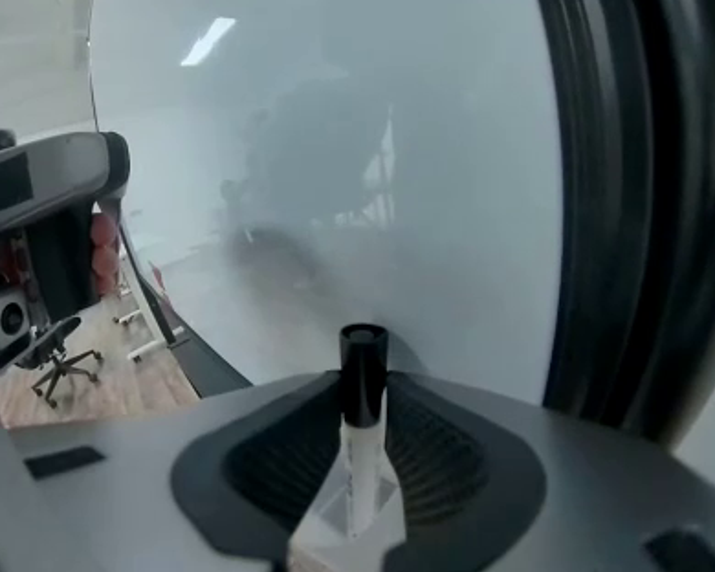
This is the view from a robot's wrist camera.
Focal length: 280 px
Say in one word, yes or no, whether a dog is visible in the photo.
No
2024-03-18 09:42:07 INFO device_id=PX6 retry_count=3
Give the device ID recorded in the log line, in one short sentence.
The device ID is PX6.
camera to the whiteboard at (325, 83) distance pls
Give it in centimeters.
roughly 8.8 centimeters
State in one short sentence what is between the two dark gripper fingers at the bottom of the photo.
A pen-like object with a black end is between the gripper fingers.
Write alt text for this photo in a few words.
Gripper holding a pen-like object near a whiteboard
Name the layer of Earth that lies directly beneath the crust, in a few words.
The mantle
17 centimeters: is pixel (571, 345) farther than that from the camera? (yes/no)
no
